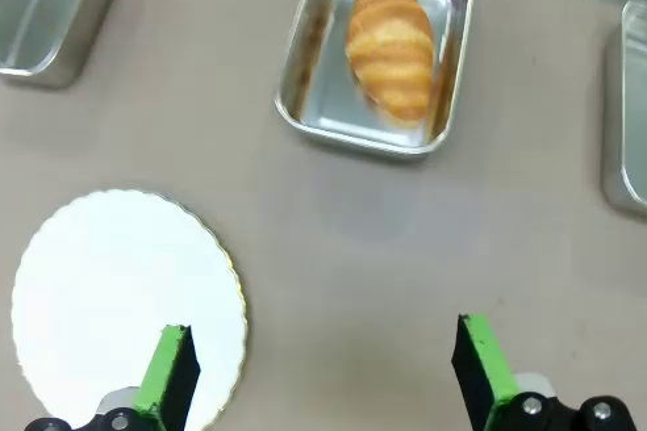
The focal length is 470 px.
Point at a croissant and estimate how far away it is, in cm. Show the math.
Location: (391, 41)
Endpoints: (347, 37), (433, 41)
Size in the image = √((433 − 347)² + (41 − 37)²) = 86 px
Physical size ≈ 6.7 cm
Distance = focal length × physical size / size in the image = 470 × 6.7 / 86 = 36.6 cm
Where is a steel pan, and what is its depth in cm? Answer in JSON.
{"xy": [308, 75], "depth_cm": 37.6}
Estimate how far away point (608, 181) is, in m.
0.326
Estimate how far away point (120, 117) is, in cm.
40.8
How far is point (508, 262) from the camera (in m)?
0.345
